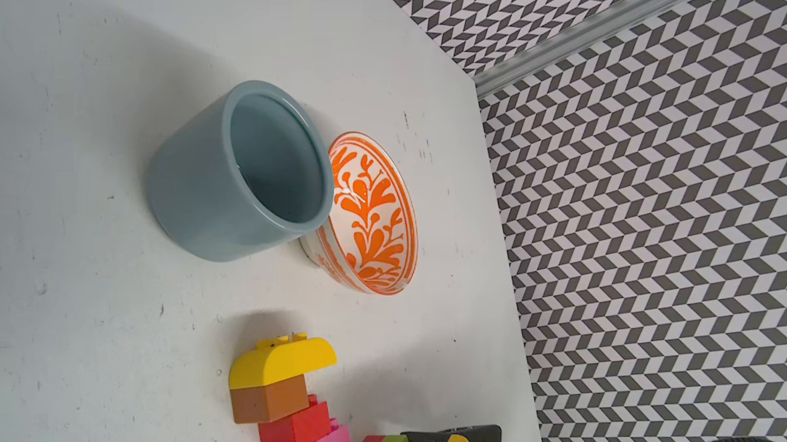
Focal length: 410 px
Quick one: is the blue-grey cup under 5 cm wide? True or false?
false

